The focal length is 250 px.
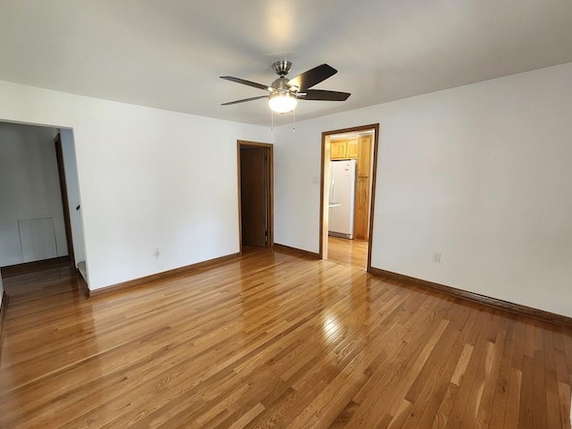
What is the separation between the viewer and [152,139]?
3.23 m

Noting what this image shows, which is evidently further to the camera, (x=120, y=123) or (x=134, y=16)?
(x=120, y=123)

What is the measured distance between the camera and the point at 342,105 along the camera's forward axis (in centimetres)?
331

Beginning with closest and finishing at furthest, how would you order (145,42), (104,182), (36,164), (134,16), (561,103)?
1. (134,16)
2. (145,42)
3. (561,103)
4. (104,182)
5. (36,164)

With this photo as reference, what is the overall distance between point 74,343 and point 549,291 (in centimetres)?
435

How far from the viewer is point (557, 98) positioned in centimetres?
229

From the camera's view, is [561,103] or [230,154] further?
[230,154]

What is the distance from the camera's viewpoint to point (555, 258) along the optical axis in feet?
7.93

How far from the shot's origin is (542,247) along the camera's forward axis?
2465 mm

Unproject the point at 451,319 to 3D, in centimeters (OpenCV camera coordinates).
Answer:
(161, 102, 250)

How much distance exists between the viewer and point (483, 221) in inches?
108

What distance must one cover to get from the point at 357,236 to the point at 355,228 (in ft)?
0.61

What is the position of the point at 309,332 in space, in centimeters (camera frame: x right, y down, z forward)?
(21, 106, 226)

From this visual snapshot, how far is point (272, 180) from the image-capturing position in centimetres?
483

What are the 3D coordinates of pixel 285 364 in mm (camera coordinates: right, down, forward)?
(-10, 1117, 1880)

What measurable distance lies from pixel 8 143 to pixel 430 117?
589 centimetres

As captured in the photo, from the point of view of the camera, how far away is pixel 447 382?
1742 millimetres

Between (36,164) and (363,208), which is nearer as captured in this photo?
(36,164)

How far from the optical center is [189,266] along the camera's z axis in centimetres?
379

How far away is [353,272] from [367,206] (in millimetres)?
2311

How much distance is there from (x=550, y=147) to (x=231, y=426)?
3.42 metres

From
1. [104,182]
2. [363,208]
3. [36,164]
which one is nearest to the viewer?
[104,182]

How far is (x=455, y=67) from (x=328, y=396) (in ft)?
9.29
